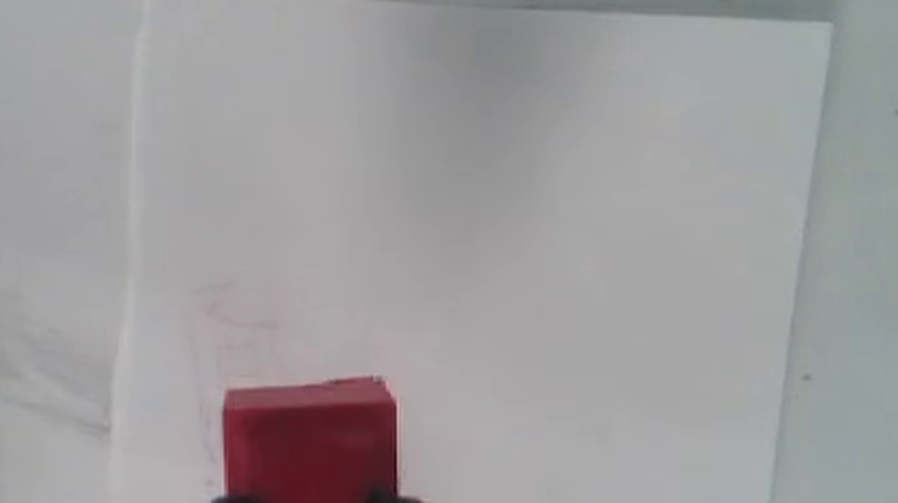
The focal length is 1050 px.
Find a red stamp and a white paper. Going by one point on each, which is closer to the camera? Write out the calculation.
Red stamp: at (310, 446), depth ≈ 11.6 cm
White paper: at (562, 258), depth ≈ 17.1 cm
Comparison: 11.6 < 17.1
Closer to the camera: red stamp
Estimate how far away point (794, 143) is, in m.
0.169
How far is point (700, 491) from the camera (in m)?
0.173
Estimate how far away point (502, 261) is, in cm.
17.1
